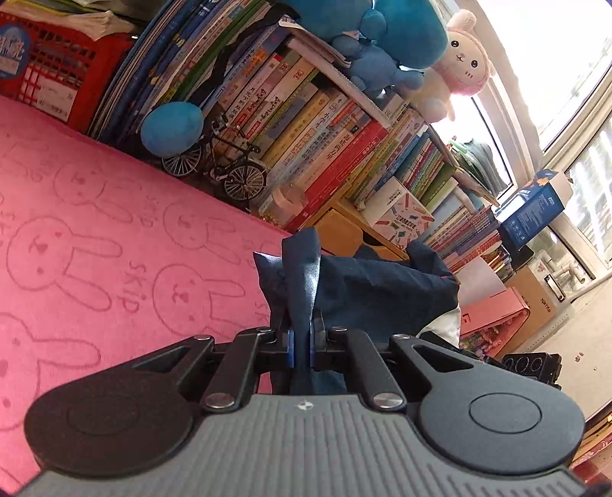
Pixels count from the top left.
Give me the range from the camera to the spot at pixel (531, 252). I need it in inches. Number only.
27.7
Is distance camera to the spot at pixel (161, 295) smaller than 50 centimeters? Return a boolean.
True
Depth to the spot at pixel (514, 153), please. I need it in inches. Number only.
26.5
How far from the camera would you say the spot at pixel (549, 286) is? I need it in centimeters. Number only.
60.3
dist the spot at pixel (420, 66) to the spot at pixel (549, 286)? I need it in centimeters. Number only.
71.2
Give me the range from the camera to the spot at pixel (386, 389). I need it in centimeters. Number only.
6.0
